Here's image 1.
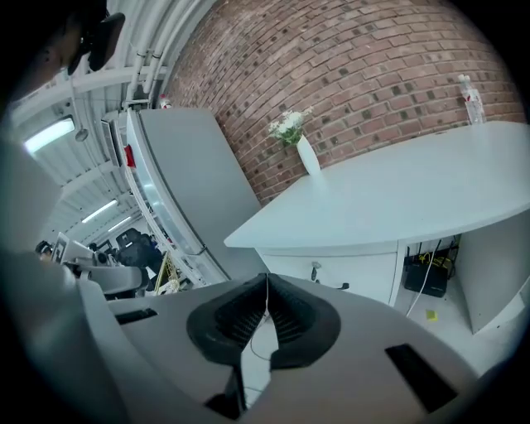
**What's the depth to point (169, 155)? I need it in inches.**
19.5 inches

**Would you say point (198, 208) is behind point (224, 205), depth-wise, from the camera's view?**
no

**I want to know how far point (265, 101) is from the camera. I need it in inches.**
23.6 inches

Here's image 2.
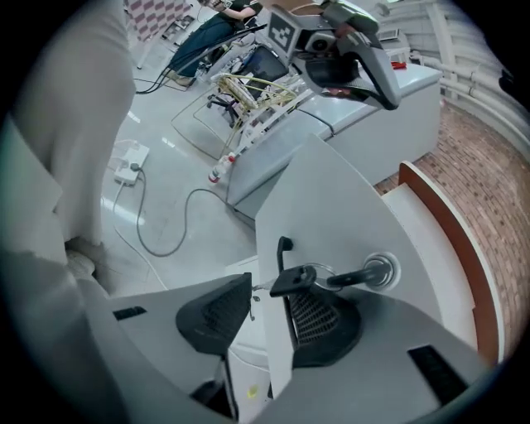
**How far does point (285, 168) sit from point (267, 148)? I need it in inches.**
8.6 inches

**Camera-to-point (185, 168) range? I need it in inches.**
25.3 inches

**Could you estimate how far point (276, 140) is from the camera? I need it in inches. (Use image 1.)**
27.4 inches

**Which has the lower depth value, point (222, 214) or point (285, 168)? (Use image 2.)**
point (285, 168)

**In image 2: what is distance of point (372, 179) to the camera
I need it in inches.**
26.0 inches

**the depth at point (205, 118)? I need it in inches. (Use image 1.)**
26.8 inches

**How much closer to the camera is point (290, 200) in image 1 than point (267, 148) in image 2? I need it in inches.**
12.6 inches

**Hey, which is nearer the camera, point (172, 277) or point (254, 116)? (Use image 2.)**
point (172, 277)

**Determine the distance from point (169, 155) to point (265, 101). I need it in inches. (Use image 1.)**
23.6 inches

